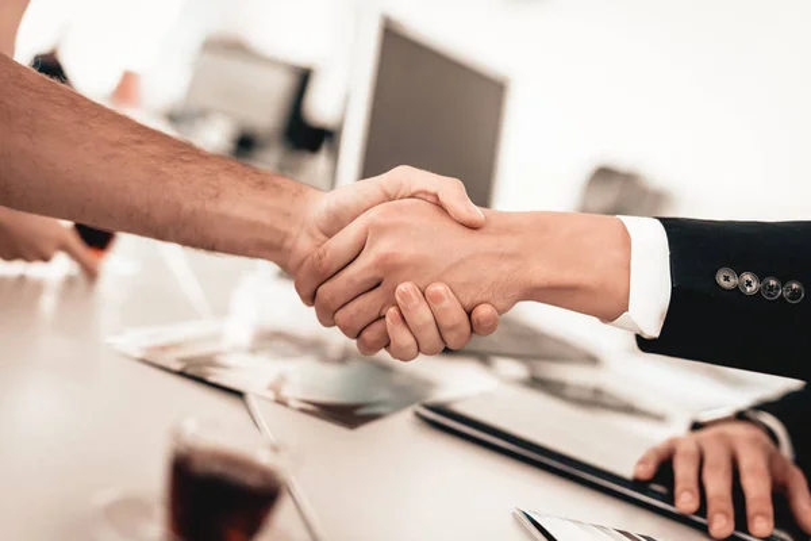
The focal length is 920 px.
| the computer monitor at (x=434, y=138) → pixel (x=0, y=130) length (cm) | 55.0 |
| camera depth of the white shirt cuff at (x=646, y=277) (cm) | 66.5 |
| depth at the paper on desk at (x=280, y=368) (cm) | 63.6 |
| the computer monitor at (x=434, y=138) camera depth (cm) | 104.2 |
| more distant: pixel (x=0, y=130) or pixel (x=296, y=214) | pixel (x=296, y=214) |
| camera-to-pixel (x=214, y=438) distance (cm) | 42.8 |
